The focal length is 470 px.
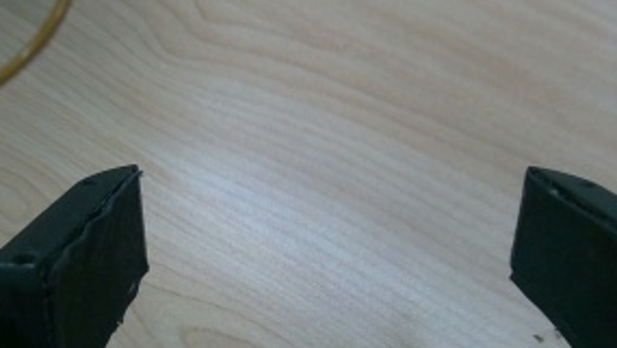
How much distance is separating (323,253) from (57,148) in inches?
4.81

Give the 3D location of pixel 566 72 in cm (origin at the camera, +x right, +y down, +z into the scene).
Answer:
(11.1, -4.4, 20.6)

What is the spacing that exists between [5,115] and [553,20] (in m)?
0.252

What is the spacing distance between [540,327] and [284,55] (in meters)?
0.148

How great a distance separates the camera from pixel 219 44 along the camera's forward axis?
0.711 feet

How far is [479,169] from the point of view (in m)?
0.190

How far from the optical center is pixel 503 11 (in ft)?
0.722

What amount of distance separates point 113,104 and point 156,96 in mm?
20

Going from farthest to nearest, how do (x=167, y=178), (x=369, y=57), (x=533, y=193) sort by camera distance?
(x=369, y=57)
(x=167, y=178)
(x=533, y=193)

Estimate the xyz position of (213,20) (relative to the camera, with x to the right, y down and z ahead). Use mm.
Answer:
(-46, -74, 222)

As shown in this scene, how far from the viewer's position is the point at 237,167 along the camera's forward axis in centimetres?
19.2

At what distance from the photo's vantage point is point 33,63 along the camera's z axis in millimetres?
215

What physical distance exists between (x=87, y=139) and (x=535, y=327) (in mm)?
189

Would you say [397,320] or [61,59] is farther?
[61,59]

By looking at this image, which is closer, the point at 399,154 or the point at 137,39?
the point at 399,154

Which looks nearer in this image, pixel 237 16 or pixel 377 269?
pixel 377 269

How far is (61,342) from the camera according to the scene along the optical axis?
0.213 ft

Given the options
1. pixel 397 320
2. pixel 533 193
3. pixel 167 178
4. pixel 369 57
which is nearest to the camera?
pixel 533 193

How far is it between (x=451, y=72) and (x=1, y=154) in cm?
19.9

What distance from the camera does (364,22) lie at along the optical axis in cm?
22.0

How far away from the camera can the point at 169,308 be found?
170mm

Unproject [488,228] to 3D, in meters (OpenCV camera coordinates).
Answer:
(0.067, 0.020, 0.181)

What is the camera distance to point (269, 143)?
19.6 cm
